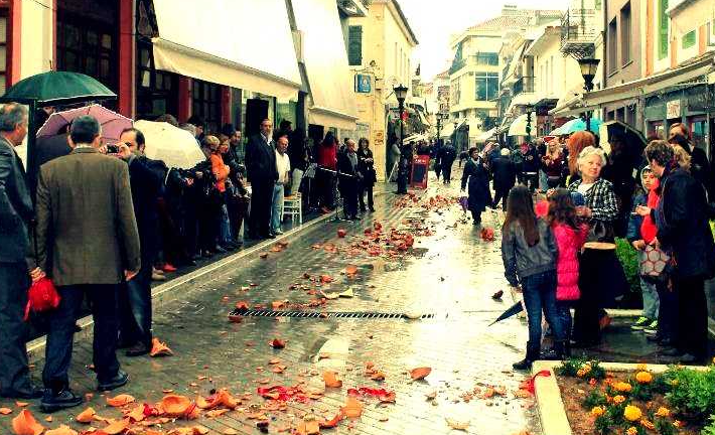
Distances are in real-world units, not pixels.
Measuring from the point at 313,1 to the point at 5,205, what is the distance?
65.9ft

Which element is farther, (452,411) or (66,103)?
(66,103)

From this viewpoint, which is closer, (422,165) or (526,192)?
(526,192)

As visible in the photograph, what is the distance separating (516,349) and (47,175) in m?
4.07

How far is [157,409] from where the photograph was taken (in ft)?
19.3

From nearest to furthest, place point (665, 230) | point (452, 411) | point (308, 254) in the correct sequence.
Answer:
1. point (452, 411)
2. point (665, 230)
3. point (308, 254)

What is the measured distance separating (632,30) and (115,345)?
2334cm

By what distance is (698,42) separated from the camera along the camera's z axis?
62.1 ft

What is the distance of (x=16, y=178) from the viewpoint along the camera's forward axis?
20.6ft

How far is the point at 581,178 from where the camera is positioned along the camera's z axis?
8353mm

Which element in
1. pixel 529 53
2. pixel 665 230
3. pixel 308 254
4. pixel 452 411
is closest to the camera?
pixel 452 411

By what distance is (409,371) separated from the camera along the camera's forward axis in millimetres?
7072

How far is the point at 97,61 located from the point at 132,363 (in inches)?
338

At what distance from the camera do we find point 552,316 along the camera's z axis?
7229 millimetres

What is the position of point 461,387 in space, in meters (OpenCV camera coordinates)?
(0.75, 1.23, 6.59)

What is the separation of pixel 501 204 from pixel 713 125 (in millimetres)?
10778

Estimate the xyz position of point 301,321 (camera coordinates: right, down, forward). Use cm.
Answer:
(-55, 103, 907)

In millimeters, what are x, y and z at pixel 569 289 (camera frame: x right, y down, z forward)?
(1703, 579, 7305)

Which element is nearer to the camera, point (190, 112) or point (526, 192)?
point (526, 192)

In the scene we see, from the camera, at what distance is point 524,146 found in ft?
138

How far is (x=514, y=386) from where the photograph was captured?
661cm

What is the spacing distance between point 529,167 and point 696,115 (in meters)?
14.0

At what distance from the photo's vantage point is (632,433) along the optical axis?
5.04 meters
